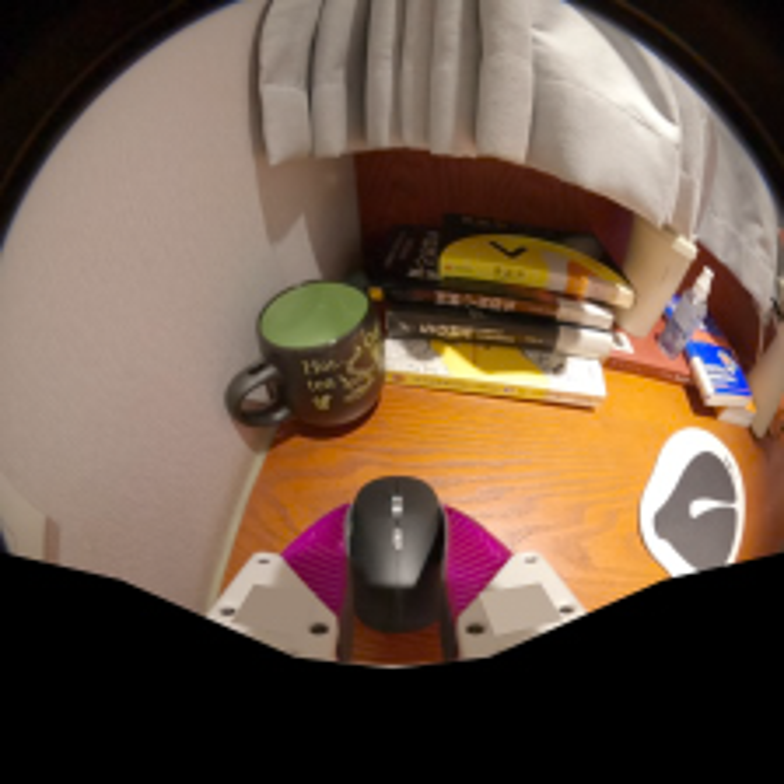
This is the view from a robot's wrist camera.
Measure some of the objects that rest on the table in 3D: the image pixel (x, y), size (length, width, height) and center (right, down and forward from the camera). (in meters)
1. black mug: [320, 341], [0.112, 0.082, 0.100], [-0.059, -0.005, 0.221] m

